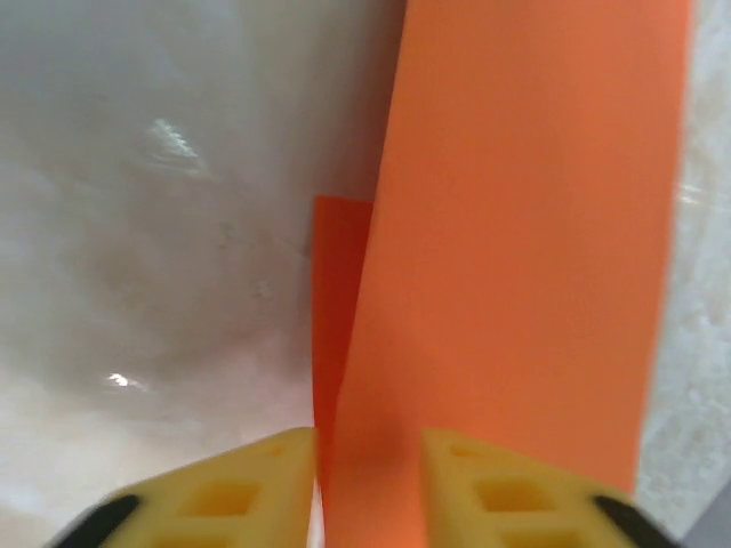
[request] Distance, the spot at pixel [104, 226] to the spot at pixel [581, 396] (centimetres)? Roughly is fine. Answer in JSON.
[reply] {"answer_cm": 15}
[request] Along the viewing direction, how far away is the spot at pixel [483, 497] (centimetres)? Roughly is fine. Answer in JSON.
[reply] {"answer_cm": 7}
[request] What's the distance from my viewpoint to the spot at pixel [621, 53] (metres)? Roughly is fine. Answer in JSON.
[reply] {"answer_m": 0.13}
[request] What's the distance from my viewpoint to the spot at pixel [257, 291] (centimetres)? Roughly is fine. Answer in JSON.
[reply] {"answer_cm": 11}
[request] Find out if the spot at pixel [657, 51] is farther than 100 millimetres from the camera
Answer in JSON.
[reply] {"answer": true}
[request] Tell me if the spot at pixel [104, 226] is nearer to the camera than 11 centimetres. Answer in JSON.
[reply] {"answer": true}
